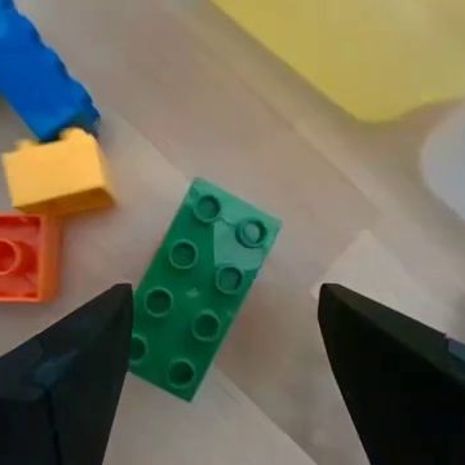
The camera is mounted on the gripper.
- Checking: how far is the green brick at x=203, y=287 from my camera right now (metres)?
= 0.132
